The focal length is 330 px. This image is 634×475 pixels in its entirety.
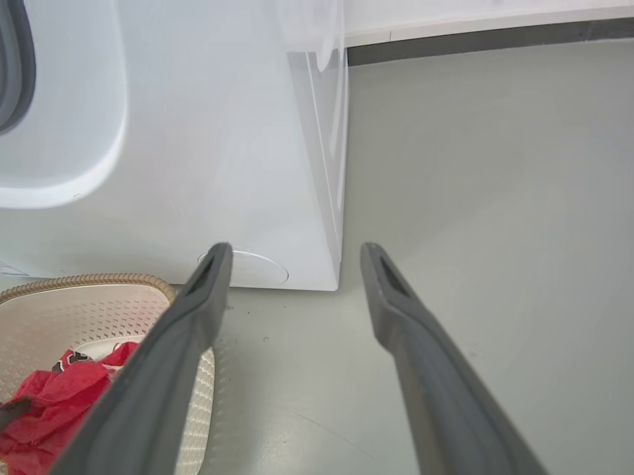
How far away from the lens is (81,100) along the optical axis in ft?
0.739

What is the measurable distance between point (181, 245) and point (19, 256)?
304mm

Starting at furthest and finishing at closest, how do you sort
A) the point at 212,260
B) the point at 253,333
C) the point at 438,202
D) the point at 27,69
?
the point at 438,202, the point at 253,333, the point at 27,69, the point at 212,260

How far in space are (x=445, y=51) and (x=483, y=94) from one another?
0.537 feet

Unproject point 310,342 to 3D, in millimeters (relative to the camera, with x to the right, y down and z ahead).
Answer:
(-9, 141, 442)

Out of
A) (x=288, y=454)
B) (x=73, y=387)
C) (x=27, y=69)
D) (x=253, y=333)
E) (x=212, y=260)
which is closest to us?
(x=212, y=260)

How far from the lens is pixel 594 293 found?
0.426 meters

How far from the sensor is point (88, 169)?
0.941 feet

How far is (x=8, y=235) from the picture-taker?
15.20 inches

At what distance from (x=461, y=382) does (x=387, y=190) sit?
0.519 meters

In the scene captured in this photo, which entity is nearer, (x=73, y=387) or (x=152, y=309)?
(x=73, y=387)

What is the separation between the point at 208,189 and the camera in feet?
0.894

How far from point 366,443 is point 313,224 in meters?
0.260

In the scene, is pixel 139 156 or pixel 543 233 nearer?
pixel 139 156

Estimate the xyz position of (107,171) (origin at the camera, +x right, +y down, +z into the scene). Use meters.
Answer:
(-0.180, -0.057, 0.264)

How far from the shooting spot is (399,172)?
58.5 cm

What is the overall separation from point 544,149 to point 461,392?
0.630 meters

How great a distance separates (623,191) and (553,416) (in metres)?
0.355

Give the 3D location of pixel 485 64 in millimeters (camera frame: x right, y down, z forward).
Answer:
(357, -367, 705)

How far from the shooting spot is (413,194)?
555 mm

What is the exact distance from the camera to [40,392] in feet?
1.024

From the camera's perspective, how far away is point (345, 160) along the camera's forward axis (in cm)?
62.3
